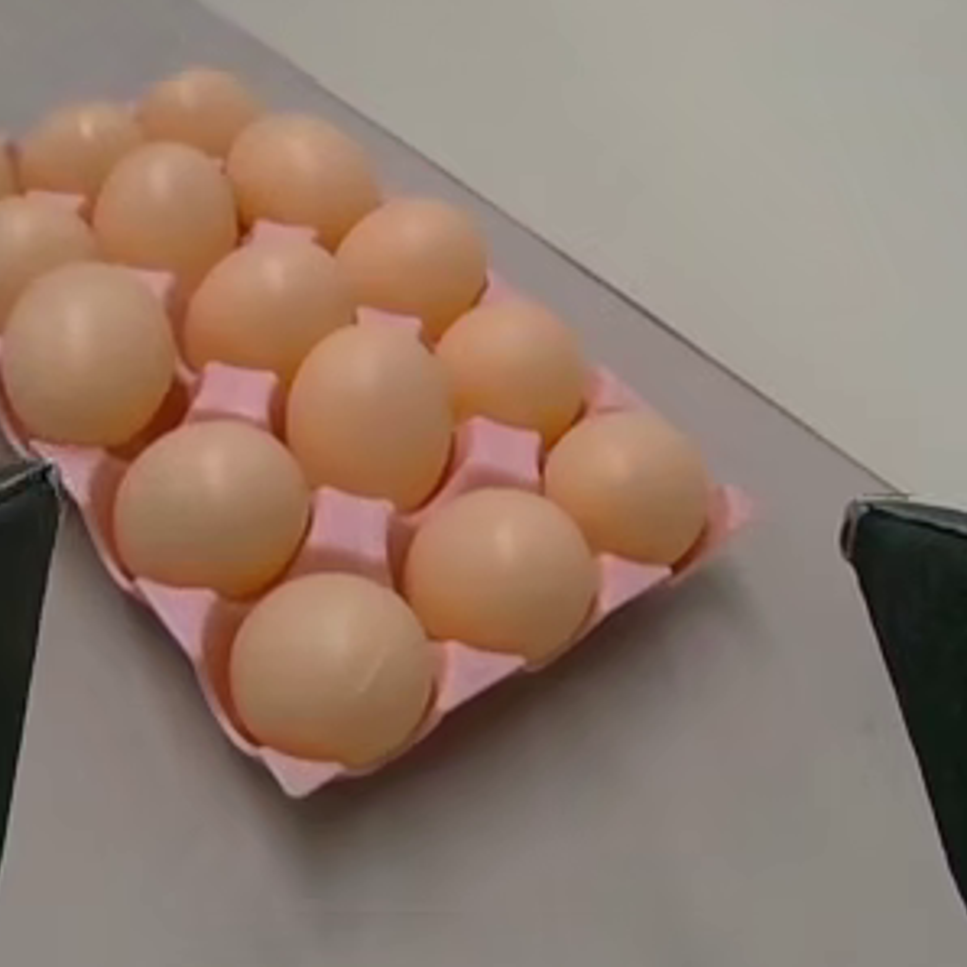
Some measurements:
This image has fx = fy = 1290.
the egg at (329, 657) physical width (centimetres): 3.9
distance camera to the egg at (329, 657) (centimetres): 23.7
